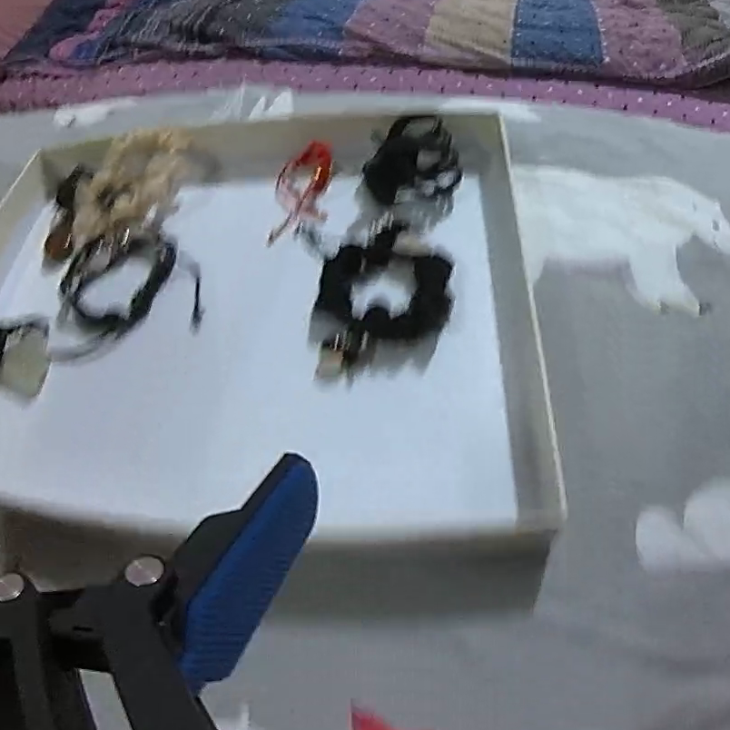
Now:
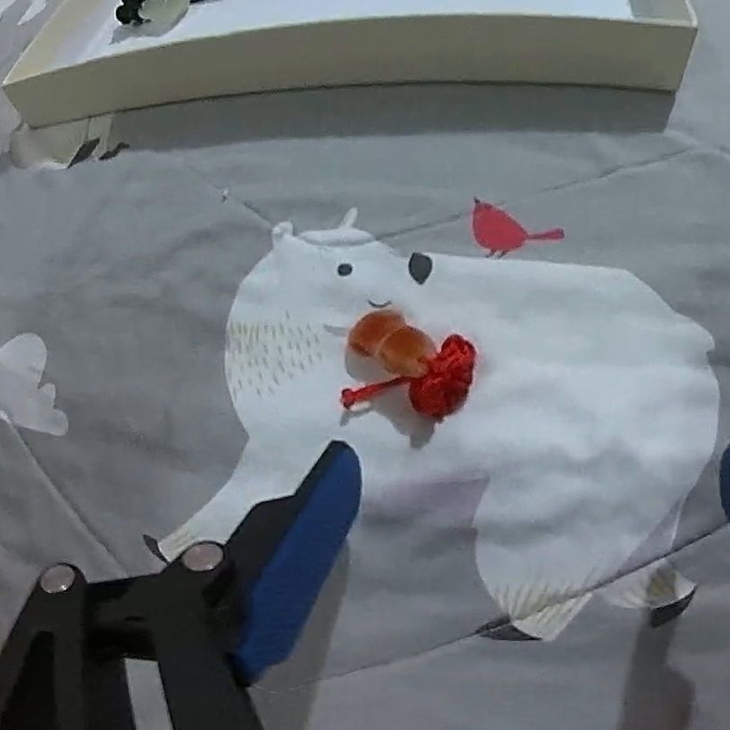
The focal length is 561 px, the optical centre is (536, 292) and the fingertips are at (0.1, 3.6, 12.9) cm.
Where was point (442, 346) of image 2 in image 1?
out of view
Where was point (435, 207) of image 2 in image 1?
[313, 704]
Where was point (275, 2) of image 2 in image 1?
[122, 399]
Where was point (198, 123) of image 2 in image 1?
[87, 563]
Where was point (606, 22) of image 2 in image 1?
[465, 528]
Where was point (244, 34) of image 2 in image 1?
[87, 500]
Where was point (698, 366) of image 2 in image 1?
out of view
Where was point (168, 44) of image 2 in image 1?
[19, 483]
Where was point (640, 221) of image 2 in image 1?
[509, 717]
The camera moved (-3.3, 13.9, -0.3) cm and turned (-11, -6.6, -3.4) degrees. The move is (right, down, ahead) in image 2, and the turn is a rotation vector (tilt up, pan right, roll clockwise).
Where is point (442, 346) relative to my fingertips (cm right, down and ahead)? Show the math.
In image 1: out of view, so can't triangulate
Depth by eye ≈ 15.0 cm
Right of the camera = (x - centre x) * depth / focal length = (442 - 536) * 15.0 / 561 = -2.5 cm
Down from the camera = (y - centre y) * depth / focal length = (346 - 292) * 15.0 / 561 = 1.4 cm
From the fingertips = (right, down, depth) - fingertips = (-2.5, 1.4, 15.0) - (0.1, 3.6, 12.9) = (-2.6, -2.2, 2.1) cm
Between the fingers? no
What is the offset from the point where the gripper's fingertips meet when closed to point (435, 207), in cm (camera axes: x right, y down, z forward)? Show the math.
In image 1: (313, 704)
Lens distortion: too large to triangulate
Depth by eye ≈ 17.9 cm
Right of the camera = (x - centre x) * depth / focal length = (435 - 536) * 17.9 / 561 = -3.2 cm
Down from the camera = (y - centre y) * depth / focal length = (207 - 292) * 17.9 / 561 = -2.7 cm
From the fingertips = (right, down, depth) - fingertips = (-3.2, -2.7, 17.9) - (0.1, 3.6, 12.9) = (-3.3, -6.3, 5.0) cm
Between the fingers? no
